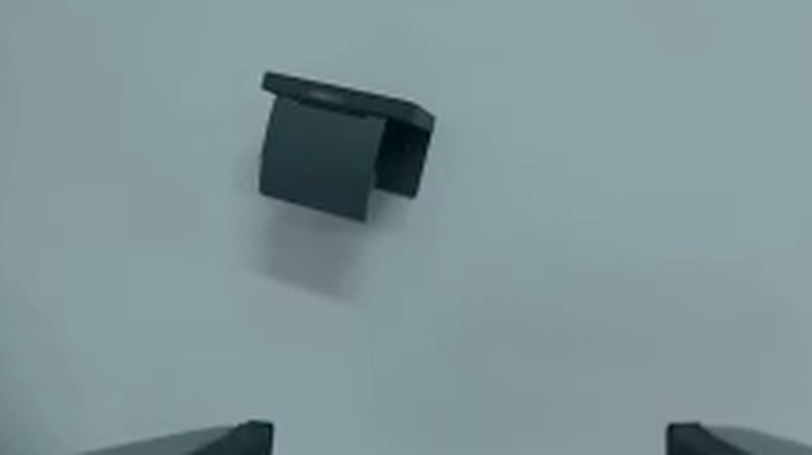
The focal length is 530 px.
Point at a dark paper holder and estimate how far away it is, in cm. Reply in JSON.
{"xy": [344, 145], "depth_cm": 52.0}
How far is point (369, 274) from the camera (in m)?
0.615
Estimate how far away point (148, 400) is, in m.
0.647
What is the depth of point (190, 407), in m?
0.637
